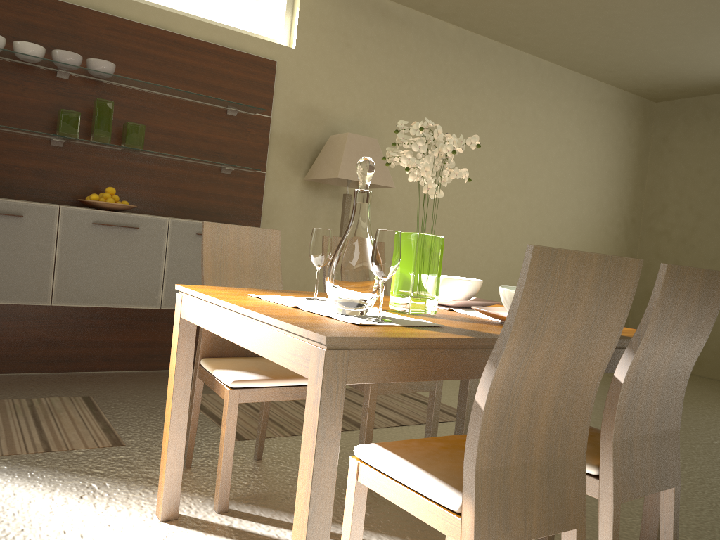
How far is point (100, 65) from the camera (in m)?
3.708
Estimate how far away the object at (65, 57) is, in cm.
363.3
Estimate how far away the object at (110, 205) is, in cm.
379.3
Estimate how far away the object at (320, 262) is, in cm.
201.4
